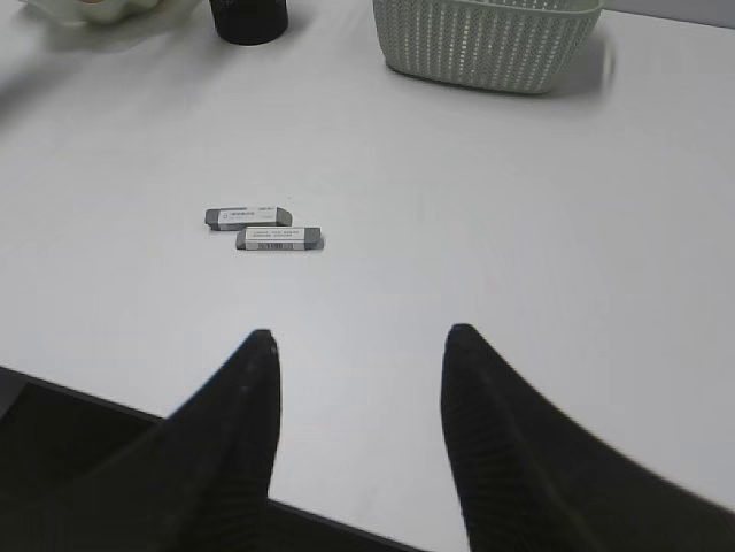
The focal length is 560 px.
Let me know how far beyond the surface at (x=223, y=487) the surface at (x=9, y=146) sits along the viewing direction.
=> 41.1 cm
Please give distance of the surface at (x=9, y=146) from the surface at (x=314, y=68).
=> 27.6 cm
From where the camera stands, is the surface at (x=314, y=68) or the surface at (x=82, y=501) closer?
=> The surface at (x=82, y=501)
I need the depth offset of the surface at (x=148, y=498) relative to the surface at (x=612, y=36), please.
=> -51.1 cm
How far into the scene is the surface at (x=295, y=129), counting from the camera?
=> 49.8 cm
